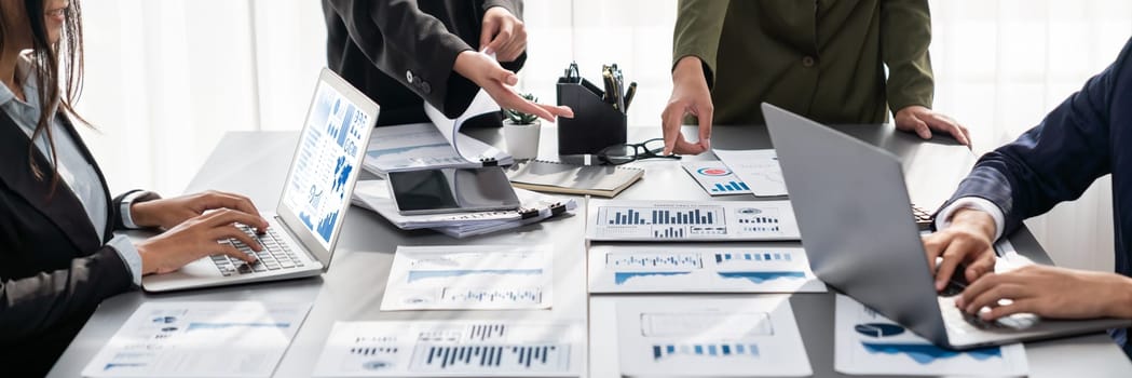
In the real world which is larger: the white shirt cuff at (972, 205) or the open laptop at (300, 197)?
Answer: open laptop
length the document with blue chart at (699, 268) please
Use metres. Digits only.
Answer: 0.29
